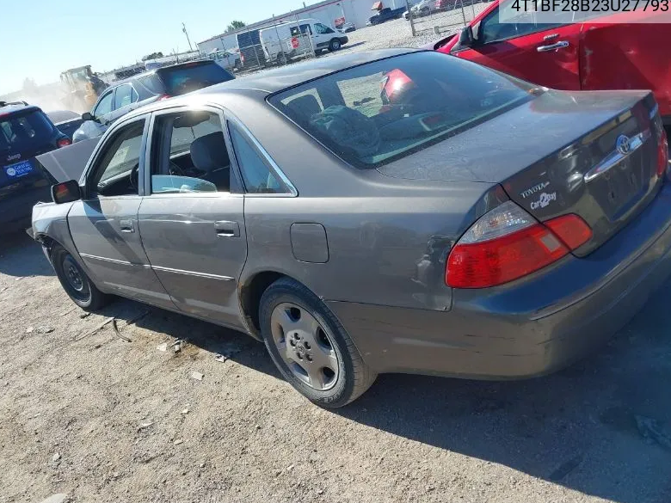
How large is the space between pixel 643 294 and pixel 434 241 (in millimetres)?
1052

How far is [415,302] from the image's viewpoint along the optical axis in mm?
2390

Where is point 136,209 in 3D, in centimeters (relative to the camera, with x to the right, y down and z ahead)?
(-126, -27, 380)

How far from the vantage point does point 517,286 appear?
222 centimetres

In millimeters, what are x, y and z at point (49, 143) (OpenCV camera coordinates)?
(-4070, -1542, 8525)

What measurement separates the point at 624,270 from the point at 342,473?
150 cm

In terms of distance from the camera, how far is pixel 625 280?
2431 mm

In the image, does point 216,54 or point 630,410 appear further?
point 216,54

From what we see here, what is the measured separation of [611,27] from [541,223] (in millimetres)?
3869

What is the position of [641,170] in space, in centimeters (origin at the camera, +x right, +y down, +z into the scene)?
(140, -37, 273)

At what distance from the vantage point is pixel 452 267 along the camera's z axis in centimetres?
225

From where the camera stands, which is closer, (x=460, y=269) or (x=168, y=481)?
(x=460, y=269)

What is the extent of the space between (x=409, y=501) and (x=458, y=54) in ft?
17.2

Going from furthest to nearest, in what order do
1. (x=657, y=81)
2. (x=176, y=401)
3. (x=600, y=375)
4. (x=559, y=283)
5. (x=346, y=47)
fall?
(x=346, y=47), (x=657, y=81), (x=176, y=401), (x=600, y=375), (x=559, y=283)

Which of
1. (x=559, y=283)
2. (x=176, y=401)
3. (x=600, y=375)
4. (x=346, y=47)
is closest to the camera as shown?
(x=559, y=283)

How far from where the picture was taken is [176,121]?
12.0 feet

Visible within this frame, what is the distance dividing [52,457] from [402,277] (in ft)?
7.75

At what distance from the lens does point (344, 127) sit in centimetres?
291

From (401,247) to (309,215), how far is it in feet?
1.67

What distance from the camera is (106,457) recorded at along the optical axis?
327cm

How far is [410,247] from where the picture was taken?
234 centimetres

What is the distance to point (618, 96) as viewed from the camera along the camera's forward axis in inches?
117

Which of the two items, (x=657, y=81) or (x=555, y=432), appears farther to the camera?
(x=657, y=81)
